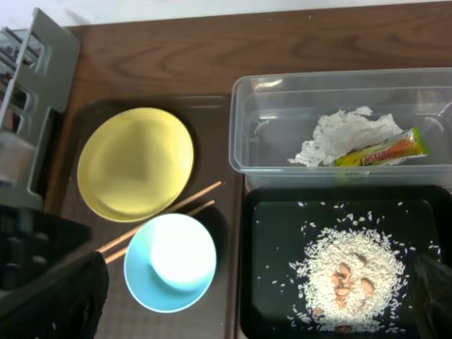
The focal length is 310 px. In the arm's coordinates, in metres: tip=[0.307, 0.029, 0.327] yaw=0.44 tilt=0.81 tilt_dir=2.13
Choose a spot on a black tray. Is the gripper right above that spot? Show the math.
Black tray: pixel (274, 240)
Where the gripper would land: (286, 286)
Gap right in the picture ≈ -0.014 m
Gap up in the picture ≈ 0.059 m
Picture right, in the arm's axes = (cos(yaw), sin(yaw)) = (cos(0.44), sin(0.44)) = (0.905, 0.426)
Picture up, in the arm's axes = (-sin(yaw), cos(yaw)) = (-0.426, 0.905)
Move = gap right × picture right + gap up × picture up = -0.014 × (0.905, 0.426) + 0.059 × (-0.426, 0.905) = (-0.038, 0.047) m
Target = tip + move = (0.307, 0.029) + (-0.038, 0.047) = (0.269, 0.076) m
Length of the move = √((-0.038)² + 0.047²) = 0.060 m
Lined up (within 0.02 m)? 0.060 ≥ 0.02, so no
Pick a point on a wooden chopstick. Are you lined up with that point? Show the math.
Wooden chopstick: pixel (205, 191)
Where the gripper would land: (286, 286)
Gap right in the picture ≈ -0.116 m
Gap up in the picture ≈ 0.132 m
Picture right, in the arm's axes = (cos(yaw), sin(yaw)) = (cos(0.44), sin(0.44)) = (0.905, 0.426)
Picture up, in the arm's axes = (-sin(yaw), cos(yaw)) = (-0.426, 0.905)
Move = gap right × picture right + gap up × picture up = -0.116 × (0.905, 0.426) + 0.132 × (-0.426, 0.905) = (-0.161, 0.070) m
Target = tip + move = (0.307, 0.029) + (-0.161, 0.070) = (0.146, 0.099) m
Length of the move = √((-0.161)² + 0.070²) = 0.176 m
Lined up (within 0.02 m)? 0.176 ≥ 0.02, so no
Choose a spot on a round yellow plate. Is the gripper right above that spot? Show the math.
Round yellow plate: pixel (135, 169)
Where the gripper would land: (286, 286)
Gap right in the picture ≈ -0.233 m
Gap up in the picture ≈ 0.172 m
Picture right, in the arm's axes = (cos(yaw), sin(yaw)) = (cos(0.44), sin(0.44)) = (0.905, 0.426)
Picture up, in the arm's axes = (-sin(yaw), cos(yaw)) = (-0.426, 0.905)
Move = gap right × picture right + gap up × picture up = -0.233 × (0.905, 0.426) + 0.172 × (-0.426, 0.905) = (-0.284, 0.056) m
Target = tip + move = (0.307, 0.029) + (-0.284, 0.056) = (0.023, 0.085) m
Length of the move = √((-0.284)² + 0.056²) = 0.289 m
Lined up (within 0.02 m)? 0.289 ≥ 0.02, so no
